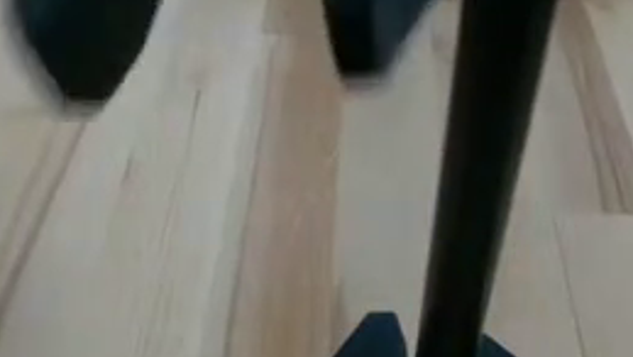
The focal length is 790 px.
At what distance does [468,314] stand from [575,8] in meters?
0.42

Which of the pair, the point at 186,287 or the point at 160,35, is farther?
the point at 160,35

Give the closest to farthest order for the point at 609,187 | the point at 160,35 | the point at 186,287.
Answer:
the point at 186,287
the point at 609,187
the point at 160,35

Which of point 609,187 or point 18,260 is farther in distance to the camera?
point 609,187

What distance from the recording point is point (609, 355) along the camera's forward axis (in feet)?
0.92

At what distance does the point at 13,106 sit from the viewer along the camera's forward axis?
37.8 cm

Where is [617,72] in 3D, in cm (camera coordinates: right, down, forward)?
(15.8, -5.5, 41.1)

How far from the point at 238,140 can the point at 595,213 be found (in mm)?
160

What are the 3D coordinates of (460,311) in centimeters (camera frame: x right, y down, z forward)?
(1.3, 1.2, 7.2)

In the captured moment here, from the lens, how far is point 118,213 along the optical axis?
12.87 inches

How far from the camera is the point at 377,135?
1.207 feet

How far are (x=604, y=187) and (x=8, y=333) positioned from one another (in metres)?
0.25

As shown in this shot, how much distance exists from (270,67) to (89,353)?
183 millimetres

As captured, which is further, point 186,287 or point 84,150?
point 84,150

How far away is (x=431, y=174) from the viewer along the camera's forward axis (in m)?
0.35

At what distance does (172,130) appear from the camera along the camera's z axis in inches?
14.48

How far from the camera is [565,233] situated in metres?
0.33

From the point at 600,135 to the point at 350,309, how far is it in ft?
0.53

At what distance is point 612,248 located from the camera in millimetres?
318

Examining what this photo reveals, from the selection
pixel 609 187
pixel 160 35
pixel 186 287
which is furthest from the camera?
pixel 160 35

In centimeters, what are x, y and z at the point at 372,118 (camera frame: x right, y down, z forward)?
(2.7, -2.8, 37.7)

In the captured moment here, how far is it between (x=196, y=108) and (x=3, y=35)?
12.4 centimetres

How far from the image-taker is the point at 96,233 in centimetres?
31.9
